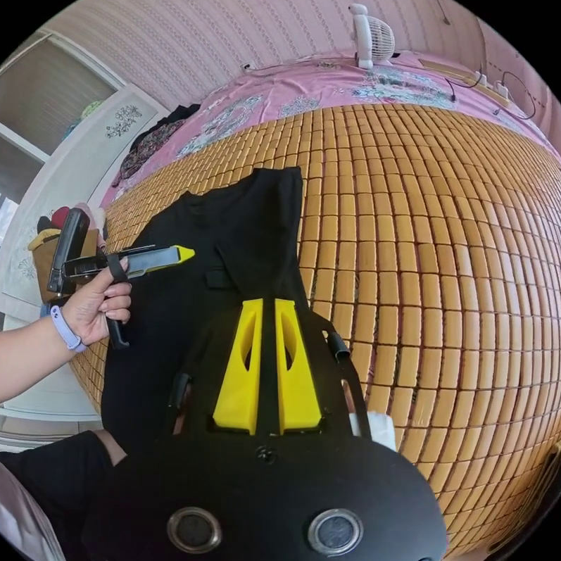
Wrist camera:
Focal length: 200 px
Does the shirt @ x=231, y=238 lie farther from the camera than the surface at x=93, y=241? Nope.
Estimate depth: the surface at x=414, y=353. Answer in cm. Roughly 15.9 centimeters.
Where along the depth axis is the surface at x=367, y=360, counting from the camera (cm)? Roughly 17.3 centimeters.
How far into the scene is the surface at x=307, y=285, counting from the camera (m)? Roughly 0.227 meters.
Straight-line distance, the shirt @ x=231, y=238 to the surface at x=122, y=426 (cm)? Roughly 41.6 centimeters.
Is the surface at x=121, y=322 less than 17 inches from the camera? Yep.
